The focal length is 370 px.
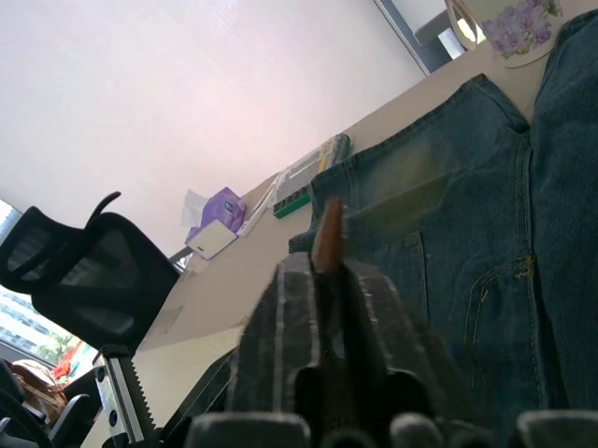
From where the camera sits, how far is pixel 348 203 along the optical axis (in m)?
0.456

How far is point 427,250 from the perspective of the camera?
1.003 feet

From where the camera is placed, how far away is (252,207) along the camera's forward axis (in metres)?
0.766

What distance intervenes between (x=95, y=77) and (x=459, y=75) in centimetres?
90.4

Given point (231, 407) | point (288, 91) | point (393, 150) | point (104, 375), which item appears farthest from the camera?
point (288, 91)

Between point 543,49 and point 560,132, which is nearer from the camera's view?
point 560,132

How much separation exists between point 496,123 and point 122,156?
107.0cm

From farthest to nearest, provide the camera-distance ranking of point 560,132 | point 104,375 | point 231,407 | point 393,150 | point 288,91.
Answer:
point 288,91 > point 393,150 > point 560,132 > point 104,375 > point 231,407

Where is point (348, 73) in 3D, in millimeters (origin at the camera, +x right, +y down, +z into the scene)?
(105, -332, 802)

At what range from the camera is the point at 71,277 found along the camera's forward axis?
3.344ft

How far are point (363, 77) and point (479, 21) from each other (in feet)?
1.434

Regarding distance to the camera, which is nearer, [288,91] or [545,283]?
[545,283]

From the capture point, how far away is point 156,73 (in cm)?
92.0

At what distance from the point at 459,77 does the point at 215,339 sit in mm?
474

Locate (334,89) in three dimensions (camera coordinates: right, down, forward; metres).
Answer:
(0.079, -0.308, 0.832)

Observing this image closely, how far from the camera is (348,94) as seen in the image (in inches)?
32.74

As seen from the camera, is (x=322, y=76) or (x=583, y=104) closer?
(x=583, y=104)

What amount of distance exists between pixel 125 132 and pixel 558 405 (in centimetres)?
113.8

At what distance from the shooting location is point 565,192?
23.5cm

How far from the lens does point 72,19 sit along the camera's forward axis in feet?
2.838

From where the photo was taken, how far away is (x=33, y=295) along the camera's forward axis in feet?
3.364

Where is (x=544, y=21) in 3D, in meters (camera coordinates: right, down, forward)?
(0.239, -0.199, 0.356)

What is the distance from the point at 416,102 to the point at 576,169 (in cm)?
31.8
